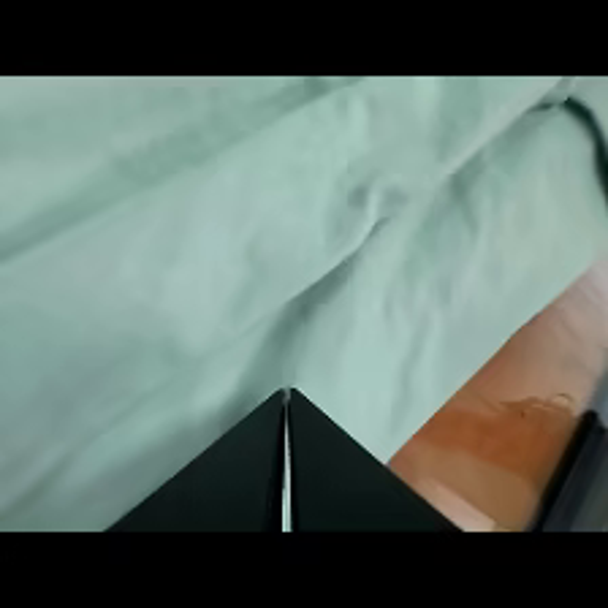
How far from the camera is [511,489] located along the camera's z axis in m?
0.340

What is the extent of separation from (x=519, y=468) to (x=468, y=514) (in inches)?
1.78

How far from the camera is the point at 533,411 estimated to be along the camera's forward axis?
346mm

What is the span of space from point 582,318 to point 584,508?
0.355ft

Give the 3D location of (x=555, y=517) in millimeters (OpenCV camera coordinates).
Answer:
(151, 113, 363)

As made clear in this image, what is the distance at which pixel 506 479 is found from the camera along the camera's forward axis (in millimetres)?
337

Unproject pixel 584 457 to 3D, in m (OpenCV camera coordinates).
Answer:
(0.175, 0.083, 0.377)

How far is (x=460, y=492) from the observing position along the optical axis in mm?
313

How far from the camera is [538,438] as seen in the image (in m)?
0.352

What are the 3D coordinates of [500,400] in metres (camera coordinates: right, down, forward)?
(0.109, 0.043, 0.326)

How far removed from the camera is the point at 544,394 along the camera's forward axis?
0.351 metres

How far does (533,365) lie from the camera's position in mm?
341

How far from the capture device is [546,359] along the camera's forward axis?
0.349 metres

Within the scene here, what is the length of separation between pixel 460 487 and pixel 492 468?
0.087 ft

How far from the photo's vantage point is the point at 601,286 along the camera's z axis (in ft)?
1.228
